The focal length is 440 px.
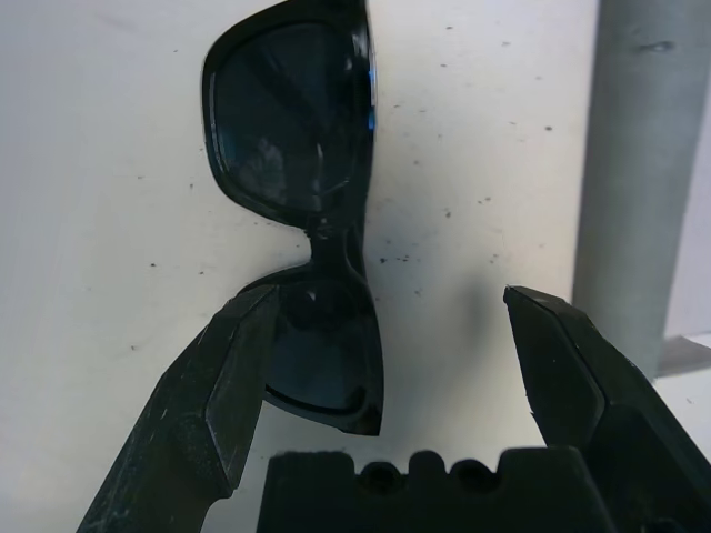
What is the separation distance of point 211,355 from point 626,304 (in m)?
0.144

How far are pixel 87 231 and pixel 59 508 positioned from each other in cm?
11.7

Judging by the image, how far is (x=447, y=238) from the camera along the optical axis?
0.161 metres

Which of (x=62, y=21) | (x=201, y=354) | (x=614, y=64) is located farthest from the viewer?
(x=614, y=64)

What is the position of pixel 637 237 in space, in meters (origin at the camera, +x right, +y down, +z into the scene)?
(0.097, -0.009, 0.148)

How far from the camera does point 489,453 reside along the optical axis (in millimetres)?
202

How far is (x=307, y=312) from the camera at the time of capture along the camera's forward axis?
0.151 m

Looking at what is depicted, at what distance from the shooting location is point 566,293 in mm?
179

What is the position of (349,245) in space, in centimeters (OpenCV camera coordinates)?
(0.0, -0.6, 14.4)

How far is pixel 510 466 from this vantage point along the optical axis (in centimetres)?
6.0

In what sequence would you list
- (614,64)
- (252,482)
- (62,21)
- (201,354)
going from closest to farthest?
1. (201,354)
2. (62,21)
3. (614,64)
4. (252,482)

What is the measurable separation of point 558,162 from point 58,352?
0.189m

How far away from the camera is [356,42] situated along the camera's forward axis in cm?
12.2

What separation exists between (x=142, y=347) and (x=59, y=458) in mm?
58

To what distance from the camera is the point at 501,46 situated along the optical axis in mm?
142

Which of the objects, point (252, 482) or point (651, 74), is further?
point (252, 482)

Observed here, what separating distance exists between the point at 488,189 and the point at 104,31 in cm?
12.9

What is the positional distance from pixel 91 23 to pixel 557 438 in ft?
0.519

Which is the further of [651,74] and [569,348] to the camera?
[651,74]

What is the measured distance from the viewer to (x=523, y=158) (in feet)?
0.512

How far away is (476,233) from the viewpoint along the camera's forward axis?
0.163m

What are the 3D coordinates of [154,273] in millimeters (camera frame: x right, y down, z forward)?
(-66, 3, 147)
